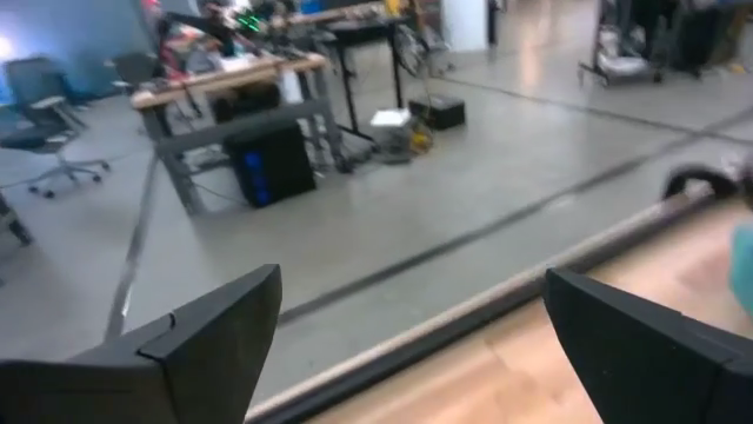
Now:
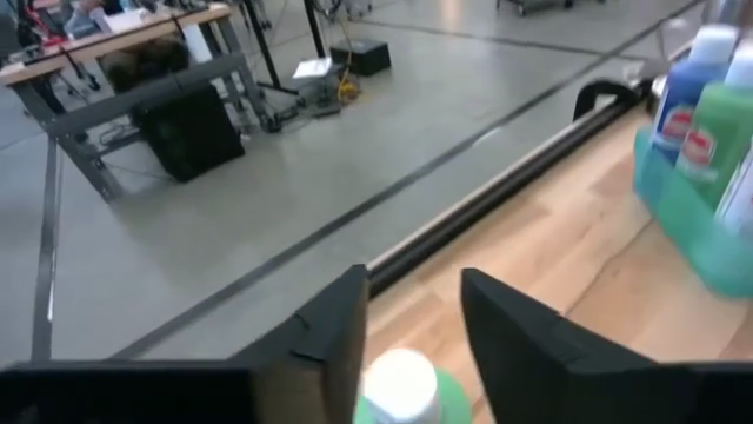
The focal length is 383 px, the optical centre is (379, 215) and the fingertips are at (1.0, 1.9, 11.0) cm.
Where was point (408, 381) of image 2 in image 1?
out of view
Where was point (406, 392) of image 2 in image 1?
out of view
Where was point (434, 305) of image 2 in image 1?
[499, 372]
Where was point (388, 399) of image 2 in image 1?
out of view
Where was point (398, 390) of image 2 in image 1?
out of view
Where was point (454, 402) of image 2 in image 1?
out of view
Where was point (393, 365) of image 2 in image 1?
out of view
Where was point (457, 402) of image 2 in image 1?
out of view
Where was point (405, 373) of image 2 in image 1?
out of view
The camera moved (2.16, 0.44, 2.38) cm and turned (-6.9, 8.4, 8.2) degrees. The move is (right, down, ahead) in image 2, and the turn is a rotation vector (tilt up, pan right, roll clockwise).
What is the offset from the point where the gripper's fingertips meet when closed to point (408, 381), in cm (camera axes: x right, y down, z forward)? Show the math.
In image 1: out of view, so can't triangulate
Depth by eye ≈ 13.5 cm
Right of the camera = (x − centre x) × depth / focal length = (408 − 379) × 13.5 / 383 = 1.0 cm
Down from the camera = (y − centre y) × depth / focal length = (381 − 215) × 13.5 / 383 = 5.9 cm
Offset = (right, down, depth) − fingertips = (1.0, 5.9, 13.5) − (1.0, 1.9, 11.0) = (0.0, 4.0, 2.5) cm
Is that point where the fingertips would close? no
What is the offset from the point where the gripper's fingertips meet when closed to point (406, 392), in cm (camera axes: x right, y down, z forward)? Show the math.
In image 1: out of view, so can't triangulate
Depth by eye ≈ 13.3 cm
Right of the camera = (x − centre x) × depth / focal length = (406 − 379) × 13.3 / 383 = 0.9 cm
Down from the camera = (y − centre y) × depth / focal length = (392 − 215) × 13.3 / 383 = 6.1 cm
Offset = (right, down, depth) − fingertips = (0.9, 6.1, 13.3) − (1.0, 1.9, 11.0) = (-0.1, 4.2, 2.3) cm
Is that point where the fingertips would close? no
